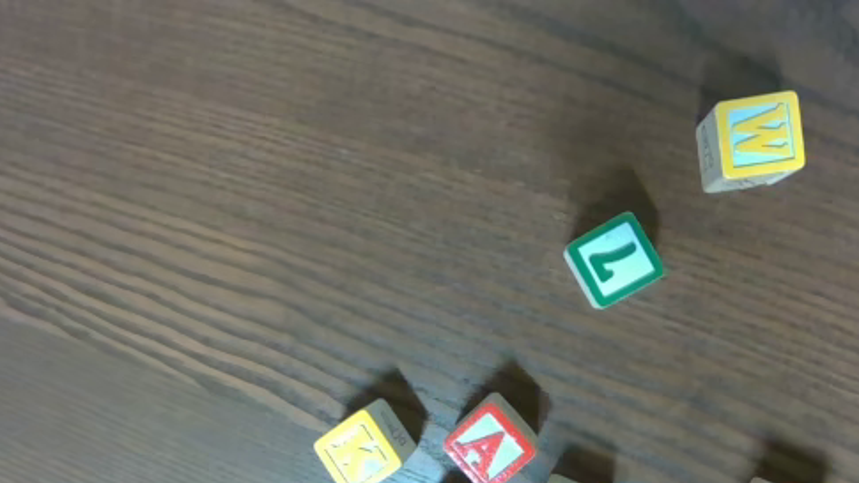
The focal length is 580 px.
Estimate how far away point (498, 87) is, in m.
0.27
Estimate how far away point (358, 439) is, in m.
0.25
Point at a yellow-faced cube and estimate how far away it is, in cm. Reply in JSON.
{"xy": [367, 444], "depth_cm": 25.0}
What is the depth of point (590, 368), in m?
0.26
